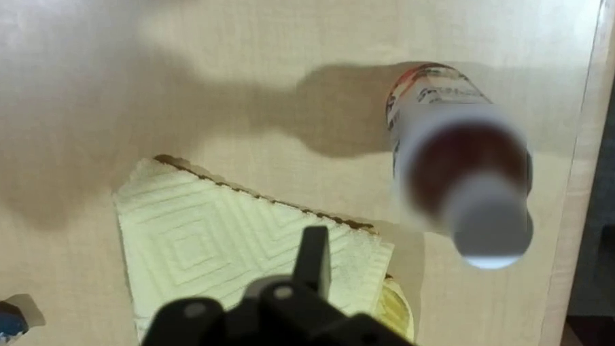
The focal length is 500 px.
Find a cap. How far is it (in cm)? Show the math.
Pixel: (487, 220)
Edge pixels: (475, 173), (498, 267)
Size in pixels = √((498 − 475)² + (267 − 173)²) = 97 px
Actual size ≈ 3.8 cm
Distance from the camera = focal length × actual size ÷ size in pixels = 500 × 3.8 ÷ 97 = 19.6 cm
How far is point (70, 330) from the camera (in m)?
0.452
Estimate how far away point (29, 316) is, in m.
0.445
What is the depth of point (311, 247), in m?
0.140
